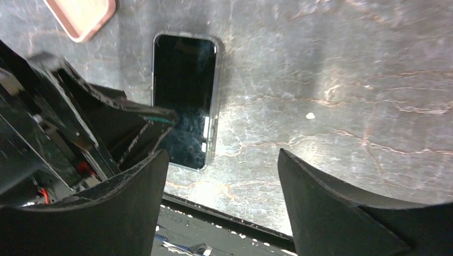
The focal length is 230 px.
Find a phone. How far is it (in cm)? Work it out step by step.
Pixel: (186, 56)
Edge pixels: (181, 166), (187, 33)
Size in the image = √((187 - 181)² + (166 - 33)²) = 133 px
Actual size ≈ 15.0 cm
Depth = focal length · actual size / size in the image = 230 · 15.0 / 133 = 25.9 cm
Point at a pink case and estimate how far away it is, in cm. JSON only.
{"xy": [82, 15], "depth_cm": 26.5}
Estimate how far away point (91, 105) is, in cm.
13.5
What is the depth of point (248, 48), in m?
0.224
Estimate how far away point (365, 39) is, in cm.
19.4
